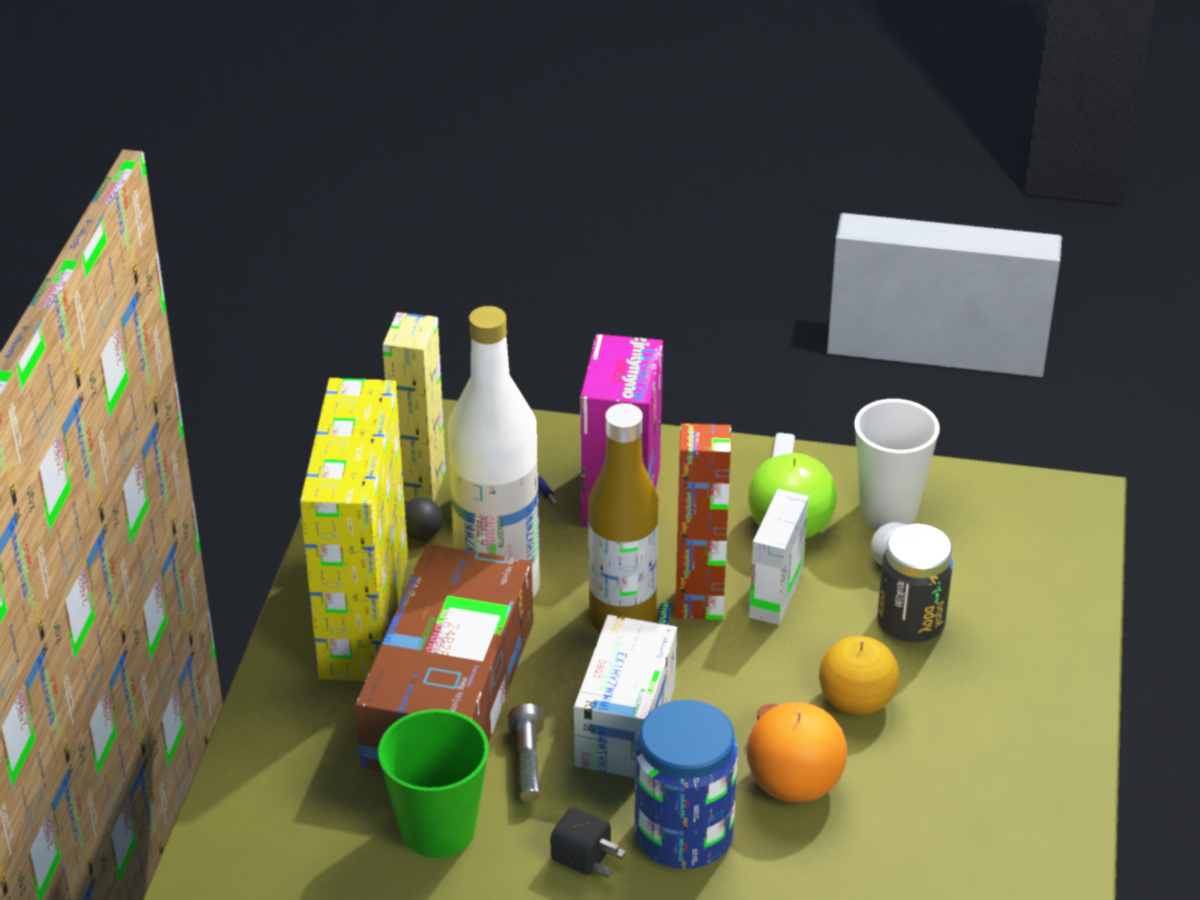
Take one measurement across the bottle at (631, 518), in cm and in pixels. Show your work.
Actual size: about 5.8 cm
Endpoints: (589, 518), (657, 518)
Apparent size = 657 - 589 = 68 px
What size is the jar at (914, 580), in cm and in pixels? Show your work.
Actual size: about 10.4 cm
Endpoints: (908, 641), (921, 525)
Apparent size = sqrt((921 - 908)^2 + (641 - 525)^2) = 117 px
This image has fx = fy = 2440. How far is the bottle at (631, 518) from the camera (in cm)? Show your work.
Distance = focal length * actual size / apparent size = 2440 * 5.8 / 68 = 208.1 cm
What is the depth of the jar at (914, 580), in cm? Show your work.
Distance = focal length * actual size / apparent size = 2440 * 10.4 / 117 = 216.9 cm
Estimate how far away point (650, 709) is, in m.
2.002
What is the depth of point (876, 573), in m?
2.225
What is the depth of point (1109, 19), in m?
3.779
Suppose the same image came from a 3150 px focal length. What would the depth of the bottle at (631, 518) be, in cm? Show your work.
Distance = focal length * actual size / apparent size = 3150 * 5.8 / 68 = 268.7 cm
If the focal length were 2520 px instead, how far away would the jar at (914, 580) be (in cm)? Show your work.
Distance = focal length * actual size / apparent size = 2520 * 10.4 / 117 = 224.0 cm
